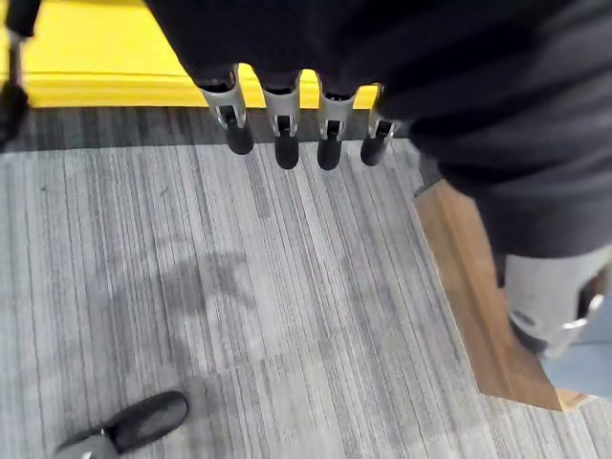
Ranking the surface at (181,413) and the surface at (548,422) by depth, the farther comes out as the surface at (548,422).
The distance separating the surface at (548,422) and the surface at (92,335) is roughly 41.3 inches.
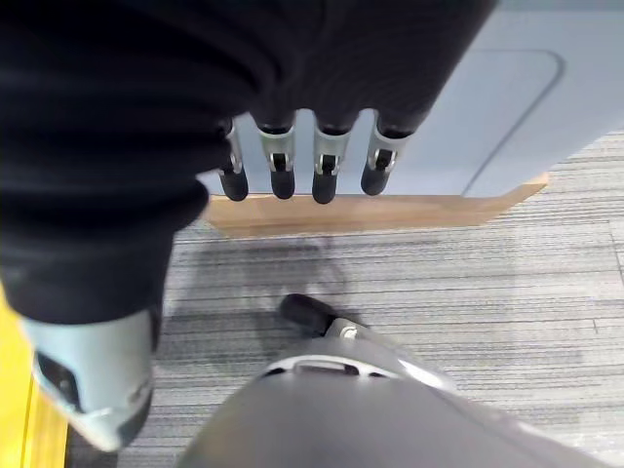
Ranking the surface at (580,121) and the surface at (220,299) by depth, the farther comes out as the surface at (220,299).
The distance separating the surface at (220,299) and the surface at (580,121) is roughly 21.9 inches.
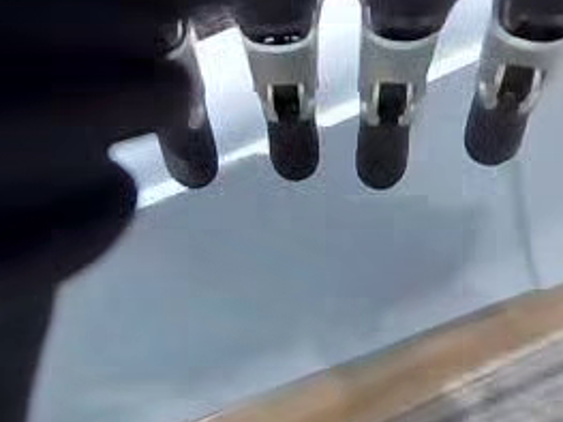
Ranking the surface at (298,106) and the surface at (157,35) by depth, the farther comes out as the surface at (298,106).
The distance separating the surface at (26,181) and the surface at (242,7) is roughly 1.8 inches.
